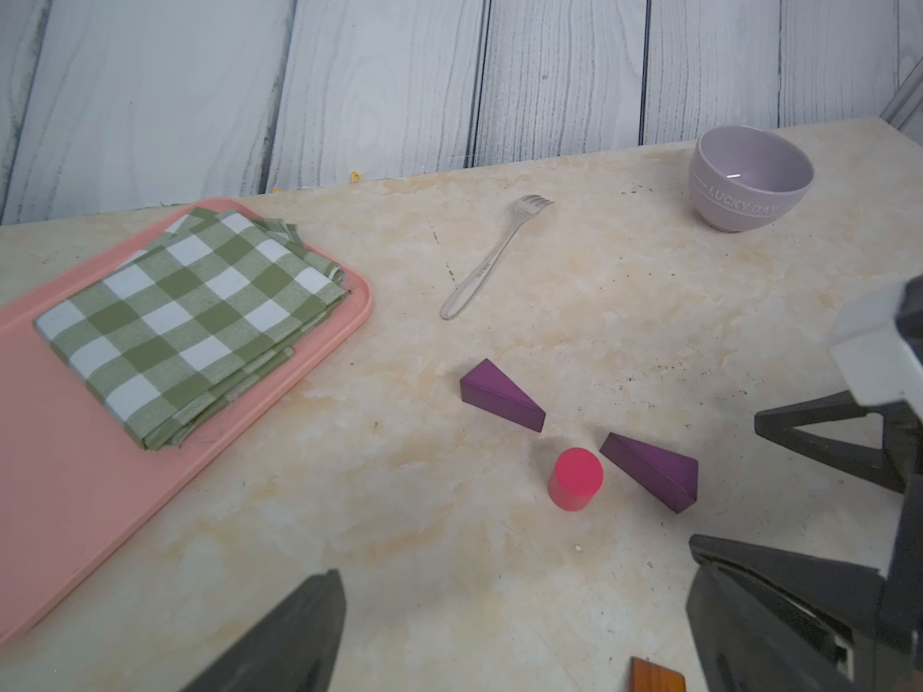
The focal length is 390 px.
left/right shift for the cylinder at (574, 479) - 0.042 m to the right
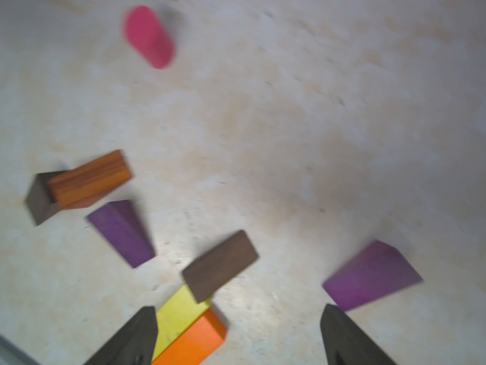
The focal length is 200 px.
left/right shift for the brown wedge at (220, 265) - 0.019 m to the left
